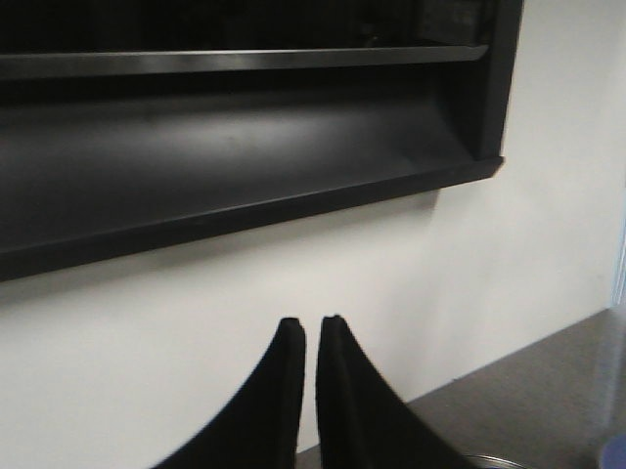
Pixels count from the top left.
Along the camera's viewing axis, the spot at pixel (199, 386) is 46.2 centimetres out.
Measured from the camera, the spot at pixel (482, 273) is 63.9 centimetres away.
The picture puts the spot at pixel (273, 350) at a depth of 9.3 centimetres.
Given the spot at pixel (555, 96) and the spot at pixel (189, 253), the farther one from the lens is the spot at pixel (555, 96).
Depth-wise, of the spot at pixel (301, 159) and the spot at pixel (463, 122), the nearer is the spot at pixel (301, 159).
